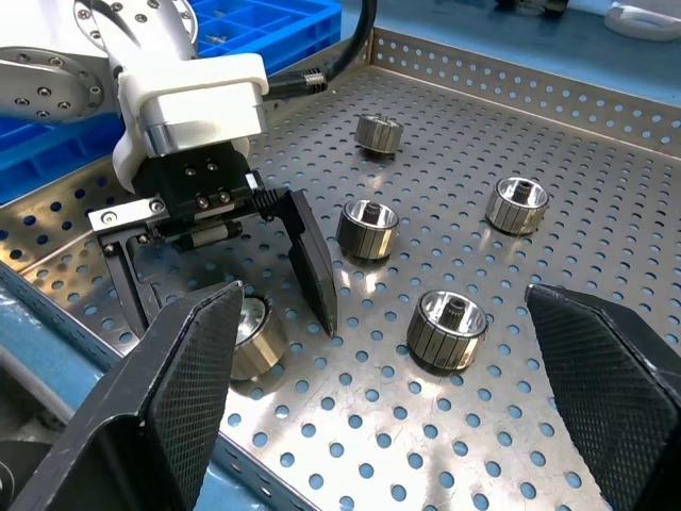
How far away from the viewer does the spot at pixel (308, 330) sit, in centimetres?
22.4 cm
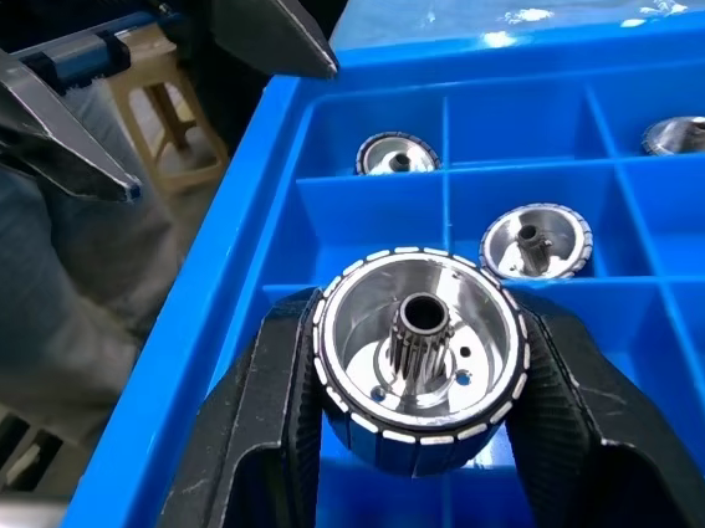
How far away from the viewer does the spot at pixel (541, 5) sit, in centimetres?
36.1 cm
